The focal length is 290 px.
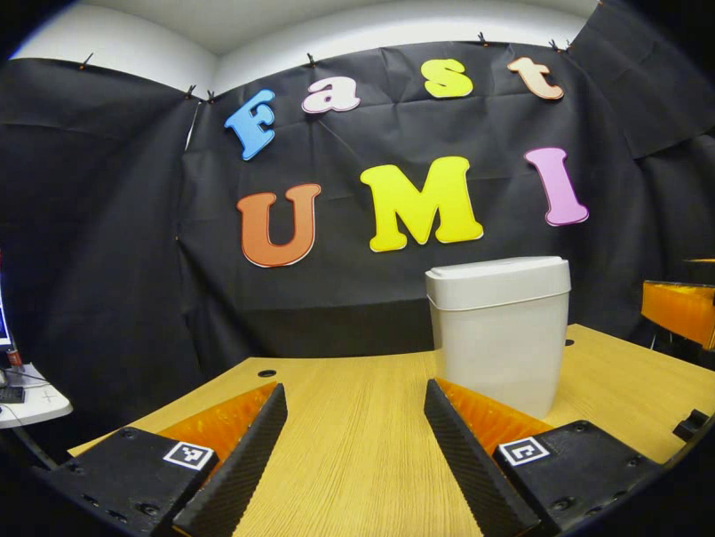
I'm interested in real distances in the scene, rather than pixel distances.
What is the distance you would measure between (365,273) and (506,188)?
1.751ft

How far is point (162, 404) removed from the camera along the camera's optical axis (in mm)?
664

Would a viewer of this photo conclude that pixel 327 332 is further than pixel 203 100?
No

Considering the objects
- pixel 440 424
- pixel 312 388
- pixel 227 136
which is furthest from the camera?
pixel 227 136

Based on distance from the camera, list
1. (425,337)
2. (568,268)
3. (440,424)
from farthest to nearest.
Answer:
1. (425,337)
2. (568,268)
3. (440,424)

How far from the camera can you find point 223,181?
899 mm

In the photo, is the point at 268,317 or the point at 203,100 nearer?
the point at 268,317

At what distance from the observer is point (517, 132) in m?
0.76

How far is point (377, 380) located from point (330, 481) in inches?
13.79

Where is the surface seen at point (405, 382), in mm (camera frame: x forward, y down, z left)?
(573, 285, -105)

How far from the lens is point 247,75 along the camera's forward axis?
42.65 inches

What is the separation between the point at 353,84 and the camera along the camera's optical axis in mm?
895

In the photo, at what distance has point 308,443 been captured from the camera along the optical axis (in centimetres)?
35.9

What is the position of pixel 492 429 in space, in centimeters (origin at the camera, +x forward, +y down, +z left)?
(8.9, 7.5, -5.5)

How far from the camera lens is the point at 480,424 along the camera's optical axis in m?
0.09

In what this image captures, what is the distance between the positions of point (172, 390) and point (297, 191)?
0.86m

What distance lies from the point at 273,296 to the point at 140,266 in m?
0.46

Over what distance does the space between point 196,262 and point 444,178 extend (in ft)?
2.82

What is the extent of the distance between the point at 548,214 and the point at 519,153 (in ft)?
0.83

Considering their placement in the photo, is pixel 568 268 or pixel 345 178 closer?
pixel 568 268

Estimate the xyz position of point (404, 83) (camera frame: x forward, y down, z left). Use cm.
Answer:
(87.2, -81.6, -18.2)

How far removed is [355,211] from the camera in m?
0.84

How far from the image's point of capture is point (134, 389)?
0.60 metres
